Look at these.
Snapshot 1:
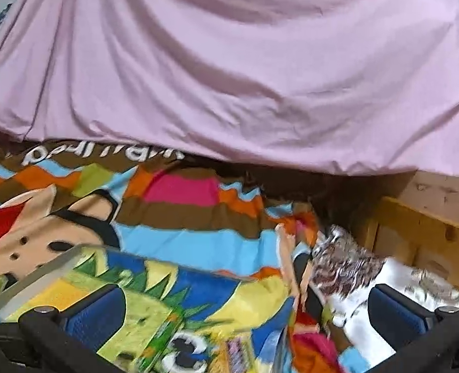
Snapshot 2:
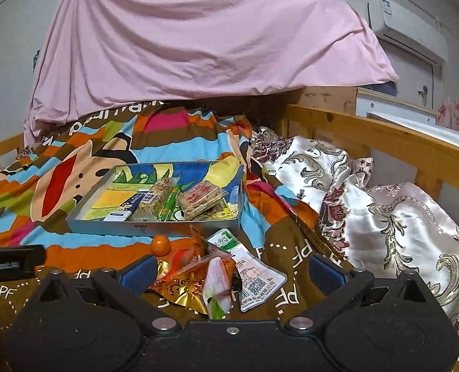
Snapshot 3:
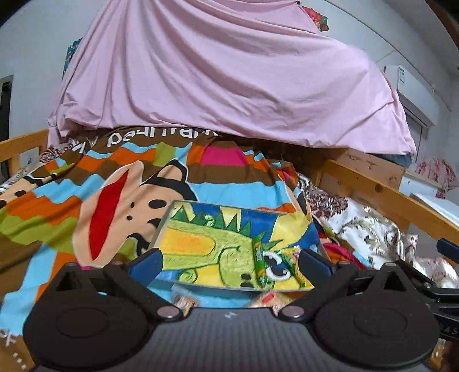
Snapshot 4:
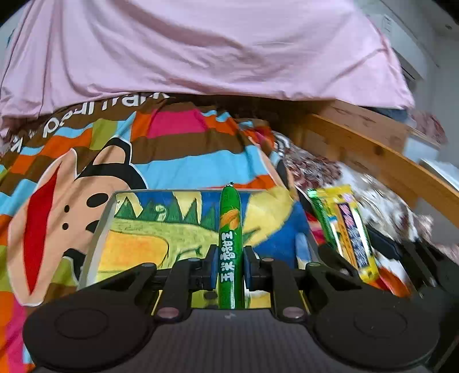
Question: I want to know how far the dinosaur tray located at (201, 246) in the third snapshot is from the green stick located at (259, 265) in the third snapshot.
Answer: 5.1 inches

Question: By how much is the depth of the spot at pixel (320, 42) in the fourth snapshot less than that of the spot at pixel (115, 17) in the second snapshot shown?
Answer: 10.4 inches

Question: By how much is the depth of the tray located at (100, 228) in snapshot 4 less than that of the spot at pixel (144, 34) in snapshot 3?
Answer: 14.0 inches

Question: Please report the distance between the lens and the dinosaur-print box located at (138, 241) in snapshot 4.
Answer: 13.0 inches

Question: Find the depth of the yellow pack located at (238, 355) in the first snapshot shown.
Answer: 15.5 inches

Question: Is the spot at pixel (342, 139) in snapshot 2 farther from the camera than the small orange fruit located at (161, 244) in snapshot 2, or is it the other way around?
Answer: the spot at pixel (342, 139) in snapshot 2

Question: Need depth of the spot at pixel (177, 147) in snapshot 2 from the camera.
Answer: 26.1 inches

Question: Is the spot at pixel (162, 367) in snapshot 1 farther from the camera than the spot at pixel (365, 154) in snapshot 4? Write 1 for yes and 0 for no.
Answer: 0

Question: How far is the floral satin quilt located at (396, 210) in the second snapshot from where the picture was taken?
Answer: 9.2 inches

